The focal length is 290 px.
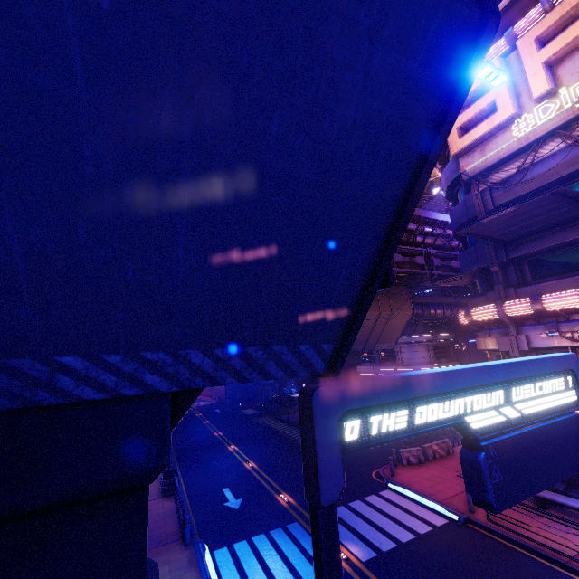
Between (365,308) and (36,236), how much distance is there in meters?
3.88

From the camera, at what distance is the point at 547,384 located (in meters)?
4.52

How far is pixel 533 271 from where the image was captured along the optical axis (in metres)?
15.0

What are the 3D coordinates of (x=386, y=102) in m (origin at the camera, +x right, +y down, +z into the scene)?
(0.98, -1.88, 2.92)

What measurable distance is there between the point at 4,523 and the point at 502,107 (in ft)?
69.6

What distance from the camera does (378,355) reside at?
48.7 meters

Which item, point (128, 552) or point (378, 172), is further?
point (128, 552)

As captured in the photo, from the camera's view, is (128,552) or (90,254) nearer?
(90,254)

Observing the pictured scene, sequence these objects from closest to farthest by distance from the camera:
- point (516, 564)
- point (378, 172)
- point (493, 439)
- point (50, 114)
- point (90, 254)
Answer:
point (50, 114) < point (90, 254) < point (378, 172) < point (493, 439) < point (516, 564)

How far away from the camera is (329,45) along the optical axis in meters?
2.49

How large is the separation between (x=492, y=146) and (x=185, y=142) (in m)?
18.4

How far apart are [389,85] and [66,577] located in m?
6.65

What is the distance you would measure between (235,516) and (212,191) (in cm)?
1738

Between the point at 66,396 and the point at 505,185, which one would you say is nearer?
the point at 66,396

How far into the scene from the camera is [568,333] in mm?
12156

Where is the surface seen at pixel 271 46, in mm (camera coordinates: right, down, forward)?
(-143, -1970, 2348)

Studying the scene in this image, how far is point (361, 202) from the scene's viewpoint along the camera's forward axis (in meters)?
3.44

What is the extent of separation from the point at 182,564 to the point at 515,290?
19486 millimetres

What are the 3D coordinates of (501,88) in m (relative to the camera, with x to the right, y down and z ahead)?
(10.53, -9.99, 14.37)

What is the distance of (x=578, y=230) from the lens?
12922 millimetres

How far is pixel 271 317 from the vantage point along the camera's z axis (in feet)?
12.8

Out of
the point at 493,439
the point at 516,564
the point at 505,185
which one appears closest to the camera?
the point at 493,439

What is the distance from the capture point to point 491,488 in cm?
342
